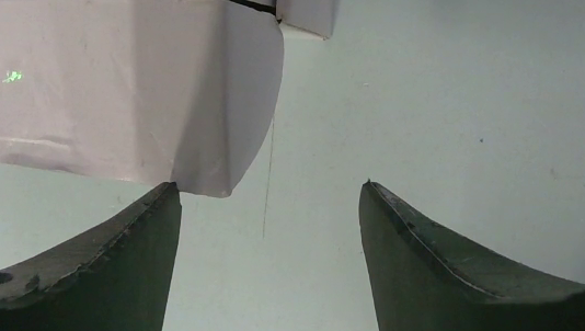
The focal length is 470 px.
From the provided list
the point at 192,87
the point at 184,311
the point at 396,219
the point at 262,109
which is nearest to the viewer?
the point at 396,219

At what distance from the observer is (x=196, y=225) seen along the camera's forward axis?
261mm

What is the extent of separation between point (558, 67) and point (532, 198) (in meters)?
0.054

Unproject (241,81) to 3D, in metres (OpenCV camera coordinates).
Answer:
(-0.016, -0.025, 0.141)

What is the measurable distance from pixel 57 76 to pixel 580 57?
0.194 m

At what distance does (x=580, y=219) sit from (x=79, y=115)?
19.4 centimetres

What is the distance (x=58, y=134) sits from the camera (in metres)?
0.156

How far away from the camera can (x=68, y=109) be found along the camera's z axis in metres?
0.152

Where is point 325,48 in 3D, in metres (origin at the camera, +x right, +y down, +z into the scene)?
(0.015, -0.055, 0.220)

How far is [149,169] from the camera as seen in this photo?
0.481ft

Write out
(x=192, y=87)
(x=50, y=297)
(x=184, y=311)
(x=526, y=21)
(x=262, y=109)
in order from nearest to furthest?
(x=50, y=297) → (x=192, y=87) → (x=262, y=109) → (x=526, y=21) → (x=184, y=311)

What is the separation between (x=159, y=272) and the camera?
119mm

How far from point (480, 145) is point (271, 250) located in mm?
114

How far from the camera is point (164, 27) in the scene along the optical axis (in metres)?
0.133

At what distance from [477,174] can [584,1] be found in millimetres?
79

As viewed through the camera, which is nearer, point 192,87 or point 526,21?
point 192,87

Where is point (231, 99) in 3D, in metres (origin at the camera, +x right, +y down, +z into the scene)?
(-0.018, -0.019, 0.136)

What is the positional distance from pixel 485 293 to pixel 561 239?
0.156 meters

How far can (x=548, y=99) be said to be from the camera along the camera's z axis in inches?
7.55

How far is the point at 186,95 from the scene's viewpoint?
0.136 metres

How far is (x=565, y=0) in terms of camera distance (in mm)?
184

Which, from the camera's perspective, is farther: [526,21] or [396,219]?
[526,21]

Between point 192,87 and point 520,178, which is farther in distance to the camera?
point 520,178
